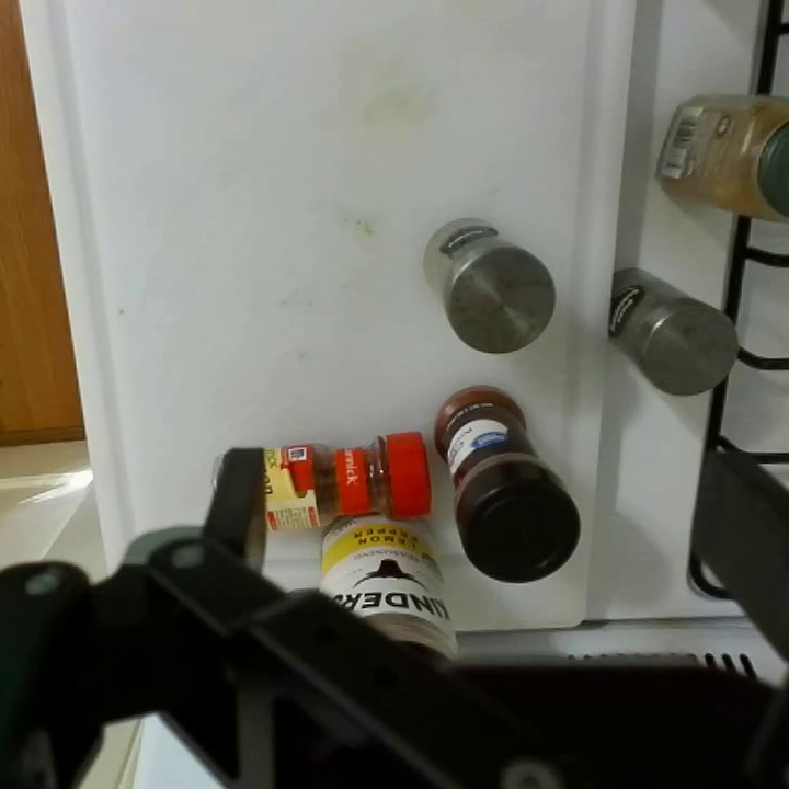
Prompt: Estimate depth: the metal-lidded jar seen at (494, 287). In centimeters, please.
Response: approx. 32.6 centimeters

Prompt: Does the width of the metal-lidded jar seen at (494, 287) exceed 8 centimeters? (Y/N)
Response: N

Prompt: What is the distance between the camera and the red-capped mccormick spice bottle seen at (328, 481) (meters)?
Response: approx. 0.411 meters

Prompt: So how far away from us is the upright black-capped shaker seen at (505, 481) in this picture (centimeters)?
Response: approx. 33.5 centimeters

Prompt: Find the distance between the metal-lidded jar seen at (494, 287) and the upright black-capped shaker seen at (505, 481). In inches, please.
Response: approx. 3.2 inches

